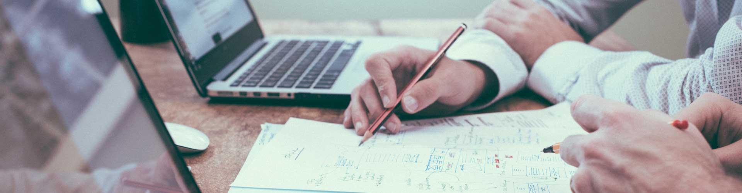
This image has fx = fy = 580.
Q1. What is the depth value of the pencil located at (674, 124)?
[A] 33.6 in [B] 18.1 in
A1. B

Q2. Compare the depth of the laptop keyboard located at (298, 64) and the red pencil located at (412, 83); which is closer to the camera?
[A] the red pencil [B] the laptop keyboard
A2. A

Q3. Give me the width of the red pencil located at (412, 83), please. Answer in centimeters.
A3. 0.6 cm

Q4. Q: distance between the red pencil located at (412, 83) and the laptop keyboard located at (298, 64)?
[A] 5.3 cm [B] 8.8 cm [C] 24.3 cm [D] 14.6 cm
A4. C

